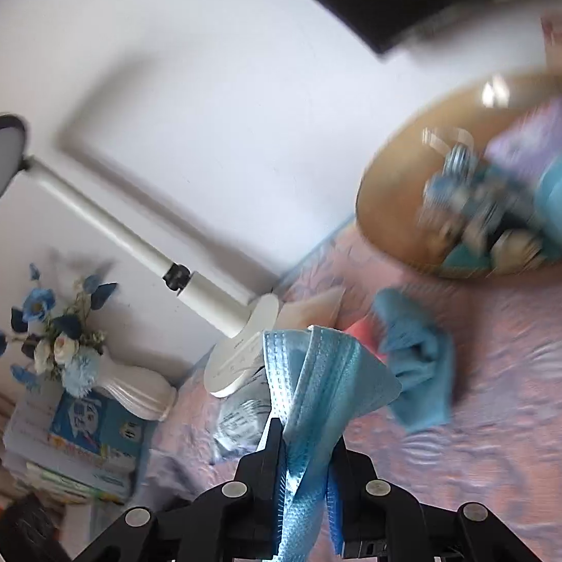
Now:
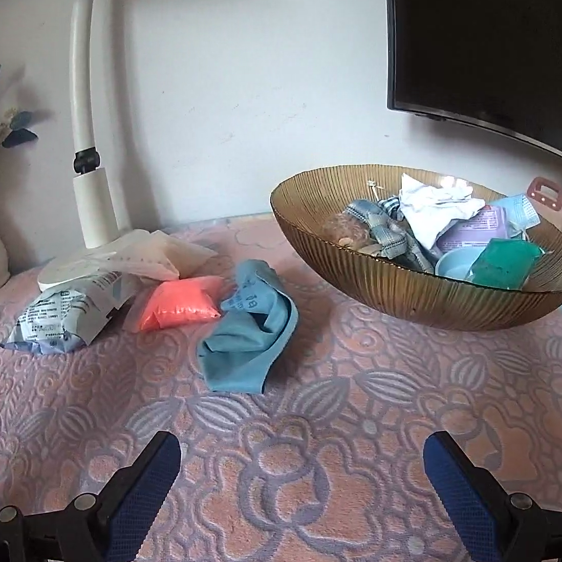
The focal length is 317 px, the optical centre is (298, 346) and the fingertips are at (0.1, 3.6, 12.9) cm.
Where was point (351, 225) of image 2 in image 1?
[441, 212]
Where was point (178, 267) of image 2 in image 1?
[323, 324]
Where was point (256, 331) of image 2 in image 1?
[421, 363]
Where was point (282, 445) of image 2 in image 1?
[484, 458]
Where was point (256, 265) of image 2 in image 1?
[389, 298]
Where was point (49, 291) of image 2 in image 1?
[227, 403]
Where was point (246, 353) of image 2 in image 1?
[422, 384]
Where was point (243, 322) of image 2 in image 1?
[407, 358]
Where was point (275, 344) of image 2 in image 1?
[441, 368]
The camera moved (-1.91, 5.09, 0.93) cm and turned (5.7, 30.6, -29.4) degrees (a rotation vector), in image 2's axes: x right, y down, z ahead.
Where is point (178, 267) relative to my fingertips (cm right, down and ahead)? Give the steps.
Match in image 1: (323, 324)
Lens distortion: too large to triangulate
Estimated depth ≈ 24.9 cm
Right of the camera ≈ -10.2 cm
Down from the camera ≈ -6.7 cm
Offset = (right, down, depth) − fingertips = (-10.2, -6.7, 24.9) − (0.1, 3.6, 12.9) = (-10.3, -10.3, 12.0) cm
Would closing now pinch that exact spot? no
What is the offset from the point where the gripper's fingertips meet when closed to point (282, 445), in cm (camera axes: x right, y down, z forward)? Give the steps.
Match in image 1: (484, 458)
Lens distortion: too large to triangulate
Estimated depth ≈ 15.4 cm
Right of the camera ≈ -0.8 cm
Down from the camera ≈ 5.0 cm
Offset = (right, down, depth) − fingertips = (-0.8, 5.0, 15.4) − (0.1, 3.6, 12.9) = (-0.9, 1.4, 2.5) cm
Would closing now pinch that exact spot? no
